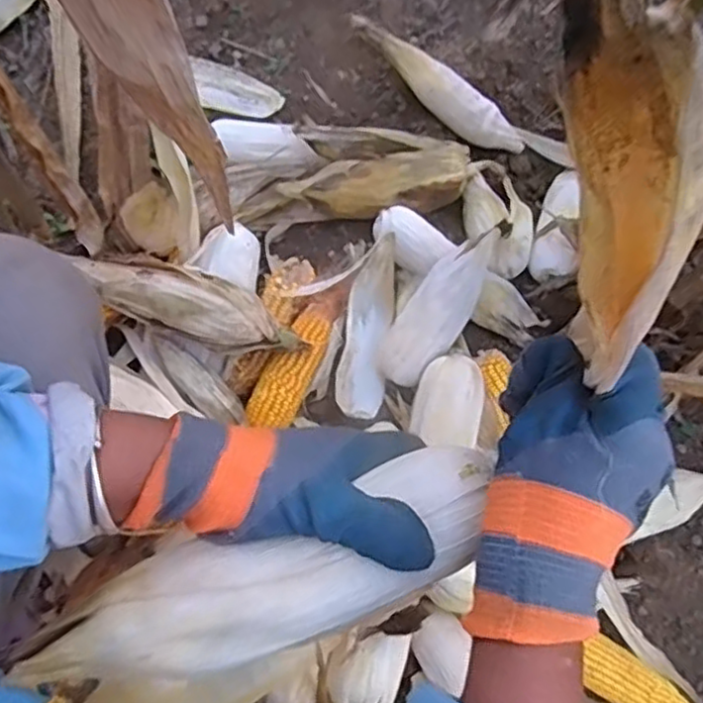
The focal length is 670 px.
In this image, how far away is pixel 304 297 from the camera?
2.476 feet

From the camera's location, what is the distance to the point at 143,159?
2.628 ft

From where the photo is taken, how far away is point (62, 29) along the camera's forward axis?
0.888 m

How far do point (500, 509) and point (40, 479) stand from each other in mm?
199

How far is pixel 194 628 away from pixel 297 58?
2.534 feet

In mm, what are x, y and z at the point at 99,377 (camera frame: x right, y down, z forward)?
(-150, 16, 401)

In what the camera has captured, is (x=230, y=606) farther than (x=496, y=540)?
Yes

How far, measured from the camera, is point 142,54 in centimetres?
41.6

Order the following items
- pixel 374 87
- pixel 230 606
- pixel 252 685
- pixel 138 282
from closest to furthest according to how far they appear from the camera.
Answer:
pixel 230 606
pixel 252 685
pixel 138 282
pixel 374 87

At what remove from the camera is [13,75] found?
868 millimetres

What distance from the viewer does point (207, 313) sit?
0.692 meters

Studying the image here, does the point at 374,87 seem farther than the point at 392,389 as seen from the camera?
Yes

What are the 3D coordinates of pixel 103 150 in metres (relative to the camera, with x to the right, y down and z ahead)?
(-0.279, -0.225, 0.756)

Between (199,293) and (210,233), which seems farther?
(210,233)

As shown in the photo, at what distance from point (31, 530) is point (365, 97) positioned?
734mm

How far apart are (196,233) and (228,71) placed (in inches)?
9.04

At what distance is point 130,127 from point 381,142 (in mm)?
291

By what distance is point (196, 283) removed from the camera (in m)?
0.698

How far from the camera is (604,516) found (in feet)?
0.864

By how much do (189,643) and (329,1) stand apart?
2.774 ft

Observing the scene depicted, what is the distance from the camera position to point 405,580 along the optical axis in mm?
323

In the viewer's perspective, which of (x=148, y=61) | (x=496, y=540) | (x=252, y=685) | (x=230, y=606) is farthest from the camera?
(x=252, y=685)

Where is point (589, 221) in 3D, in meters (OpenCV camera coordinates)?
(0.066, -0.036, 0.187)
